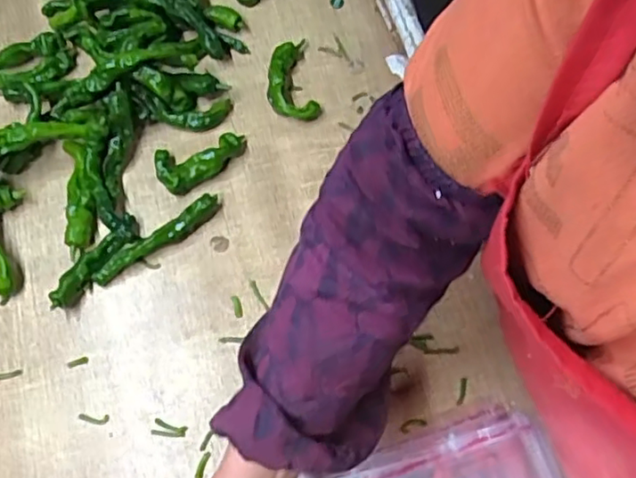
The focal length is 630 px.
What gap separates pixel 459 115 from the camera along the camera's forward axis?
0.310 m

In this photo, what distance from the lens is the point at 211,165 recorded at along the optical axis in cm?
63.0

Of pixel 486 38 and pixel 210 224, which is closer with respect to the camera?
pixel 486 38

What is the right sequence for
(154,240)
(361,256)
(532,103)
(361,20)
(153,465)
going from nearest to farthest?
1. (532,103)
2. (361,256)
3. (153,465)
4. (154,240)
5. (361,20)

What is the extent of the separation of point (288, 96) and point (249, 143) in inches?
2.50

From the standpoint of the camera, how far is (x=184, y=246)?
622mm

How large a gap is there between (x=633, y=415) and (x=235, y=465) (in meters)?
0.252

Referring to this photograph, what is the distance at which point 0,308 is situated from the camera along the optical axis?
60.3cm

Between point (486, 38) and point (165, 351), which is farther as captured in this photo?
point (165, 351)

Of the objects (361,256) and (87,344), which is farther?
(87,344)

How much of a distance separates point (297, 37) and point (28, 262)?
37.1cm

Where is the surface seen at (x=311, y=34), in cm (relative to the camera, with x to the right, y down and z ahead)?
(-0.7, -22.9, 70.0)

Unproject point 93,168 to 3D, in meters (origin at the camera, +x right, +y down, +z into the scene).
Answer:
(-0.223, -0.070, 0.621)

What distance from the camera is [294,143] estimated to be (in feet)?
2.170

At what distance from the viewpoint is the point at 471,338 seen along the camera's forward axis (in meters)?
0.573

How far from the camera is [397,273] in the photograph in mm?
374

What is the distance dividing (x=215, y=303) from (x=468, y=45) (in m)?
0.381

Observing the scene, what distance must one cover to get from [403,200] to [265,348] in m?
0.135

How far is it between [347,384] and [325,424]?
0.035 meters

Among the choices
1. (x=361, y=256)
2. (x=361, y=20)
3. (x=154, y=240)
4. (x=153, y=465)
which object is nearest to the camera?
(x=361, y=256)

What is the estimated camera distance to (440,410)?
1.812 feet

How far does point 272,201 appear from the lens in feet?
2.118

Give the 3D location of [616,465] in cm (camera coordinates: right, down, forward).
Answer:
(17.4, 13.1, 36.3)
